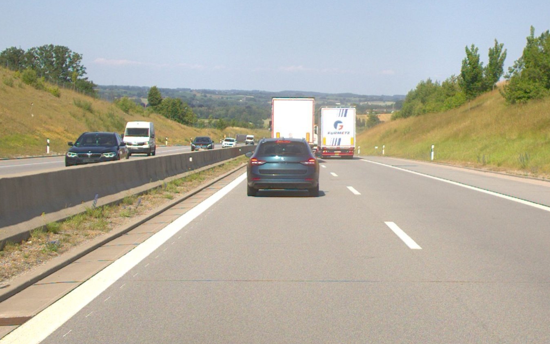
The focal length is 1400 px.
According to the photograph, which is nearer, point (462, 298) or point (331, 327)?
point (331, 327)

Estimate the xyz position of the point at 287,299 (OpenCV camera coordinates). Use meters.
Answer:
(0.12, 1.17, 12.92)

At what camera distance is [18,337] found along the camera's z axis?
10.4 metres

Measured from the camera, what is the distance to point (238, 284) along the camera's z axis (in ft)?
46.8

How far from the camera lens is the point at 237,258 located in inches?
675

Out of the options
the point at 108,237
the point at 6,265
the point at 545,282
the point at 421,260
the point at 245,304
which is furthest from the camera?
the point at 108,237

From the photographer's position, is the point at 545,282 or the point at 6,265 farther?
the point at 6,265

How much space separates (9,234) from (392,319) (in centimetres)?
698

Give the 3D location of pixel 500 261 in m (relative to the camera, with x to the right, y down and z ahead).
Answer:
(2.75, 1.08, 16.99)

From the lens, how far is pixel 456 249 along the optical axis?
735 inches

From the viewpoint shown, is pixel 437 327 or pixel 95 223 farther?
pixel 95 223

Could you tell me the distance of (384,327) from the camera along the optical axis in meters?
11.1

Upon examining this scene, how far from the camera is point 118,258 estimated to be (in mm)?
17446

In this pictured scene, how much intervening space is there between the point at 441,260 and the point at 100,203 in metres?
9.24

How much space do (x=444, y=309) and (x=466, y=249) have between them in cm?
648

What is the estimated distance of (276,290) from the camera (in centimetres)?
1394

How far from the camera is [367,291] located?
13.7 meters

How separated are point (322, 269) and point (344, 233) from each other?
5.70 meters

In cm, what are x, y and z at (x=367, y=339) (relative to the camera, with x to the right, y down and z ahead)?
(69, 124, 1043)

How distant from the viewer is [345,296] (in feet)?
43.5

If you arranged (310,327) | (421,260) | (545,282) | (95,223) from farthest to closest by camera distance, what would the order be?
(95,223)
(421,260)
(545,282)
(310,327)

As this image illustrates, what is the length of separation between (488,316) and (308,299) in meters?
1.88

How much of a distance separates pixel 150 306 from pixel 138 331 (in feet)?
4.94
